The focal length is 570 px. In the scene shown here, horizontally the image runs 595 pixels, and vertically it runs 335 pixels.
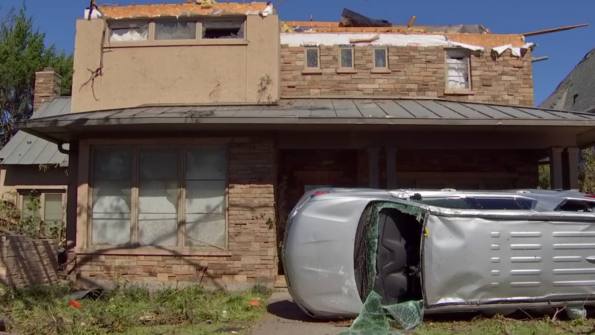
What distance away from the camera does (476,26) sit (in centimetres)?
1336

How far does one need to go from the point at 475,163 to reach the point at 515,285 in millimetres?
5851

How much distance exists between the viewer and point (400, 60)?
1209 centimetres

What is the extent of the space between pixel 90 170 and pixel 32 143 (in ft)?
27.4

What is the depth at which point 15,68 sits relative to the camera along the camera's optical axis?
24.8 metres

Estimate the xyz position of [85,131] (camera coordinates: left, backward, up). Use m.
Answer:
(3.59, -9.69, 0.61)

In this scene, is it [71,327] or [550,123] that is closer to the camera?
[71,327]

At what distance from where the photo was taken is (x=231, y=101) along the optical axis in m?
10.8

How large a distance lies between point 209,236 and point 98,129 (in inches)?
101

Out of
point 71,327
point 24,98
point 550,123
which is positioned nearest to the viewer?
point 71,327

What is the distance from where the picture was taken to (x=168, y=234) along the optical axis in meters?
9.66

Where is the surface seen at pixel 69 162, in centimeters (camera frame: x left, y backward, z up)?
(421, -1055, 10)

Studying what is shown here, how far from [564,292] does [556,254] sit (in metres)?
0.45

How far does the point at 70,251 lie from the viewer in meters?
9.81

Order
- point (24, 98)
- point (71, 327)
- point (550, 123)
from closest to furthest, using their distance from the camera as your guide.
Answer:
point (71, 327), point (550, 123), point (24, 98)

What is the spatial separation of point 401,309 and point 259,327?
5.48 ft

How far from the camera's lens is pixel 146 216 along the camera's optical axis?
9742mm

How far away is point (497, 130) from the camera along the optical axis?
956cm

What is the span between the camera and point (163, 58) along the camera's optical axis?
36.3ft

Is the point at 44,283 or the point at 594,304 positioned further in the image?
the point at 44,283

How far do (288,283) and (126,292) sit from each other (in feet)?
10.9

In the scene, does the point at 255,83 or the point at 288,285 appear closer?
the point at 288,285

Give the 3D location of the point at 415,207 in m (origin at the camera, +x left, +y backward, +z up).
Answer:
(-1.34, -6.46, -0.46)
